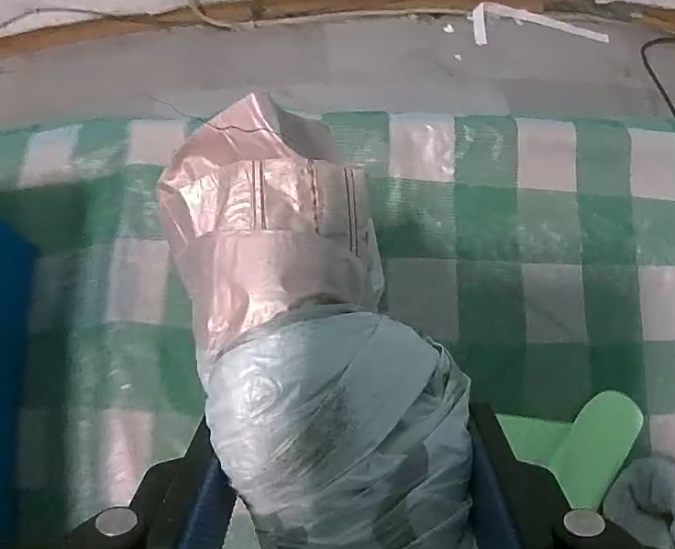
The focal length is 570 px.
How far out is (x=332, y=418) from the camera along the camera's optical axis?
97mm

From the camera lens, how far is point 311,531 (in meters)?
0.10

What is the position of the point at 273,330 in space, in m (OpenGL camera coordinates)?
(-0.012, -0.010, -0.101)

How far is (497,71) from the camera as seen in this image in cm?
75.8

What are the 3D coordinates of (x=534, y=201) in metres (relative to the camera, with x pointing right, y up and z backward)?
(0.090, 0.033, -0.244)

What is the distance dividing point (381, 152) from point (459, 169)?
0.117 feet

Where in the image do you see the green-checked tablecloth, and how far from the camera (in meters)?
[671,248], 0.243 meters

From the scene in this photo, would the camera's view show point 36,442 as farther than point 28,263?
No

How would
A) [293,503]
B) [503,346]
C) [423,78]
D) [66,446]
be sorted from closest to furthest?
[293,503] < [66,446] < [503,346] < [423,78]

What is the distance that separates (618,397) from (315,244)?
0.18m

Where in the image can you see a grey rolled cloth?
(662,500)

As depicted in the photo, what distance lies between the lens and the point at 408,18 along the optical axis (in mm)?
786

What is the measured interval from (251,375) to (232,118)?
54 mm

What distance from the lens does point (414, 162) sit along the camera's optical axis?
0.24 meters

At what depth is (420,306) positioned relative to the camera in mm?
232

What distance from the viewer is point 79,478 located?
195 millimetres

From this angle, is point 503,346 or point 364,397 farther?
point 503,346

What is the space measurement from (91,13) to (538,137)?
0.78m

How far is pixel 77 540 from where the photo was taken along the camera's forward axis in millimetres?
71
